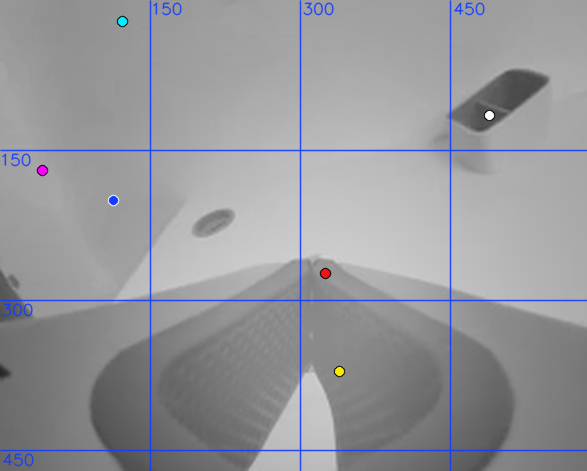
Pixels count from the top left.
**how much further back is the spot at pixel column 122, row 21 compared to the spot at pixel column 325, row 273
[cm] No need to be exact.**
29 centimetres.

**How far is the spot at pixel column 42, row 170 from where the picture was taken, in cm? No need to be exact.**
60 centimetres.

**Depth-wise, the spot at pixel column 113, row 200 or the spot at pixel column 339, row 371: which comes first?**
The spot at pixel column 339, row 371.

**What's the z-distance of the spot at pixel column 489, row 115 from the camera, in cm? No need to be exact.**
36 centimetres.

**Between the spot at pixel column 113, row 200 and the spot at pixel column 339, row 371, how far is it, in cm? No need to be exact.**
61 centimetres.

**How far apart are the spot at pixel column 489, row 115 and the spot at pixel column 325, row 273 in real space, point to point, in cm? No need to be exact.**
36 centimetres.

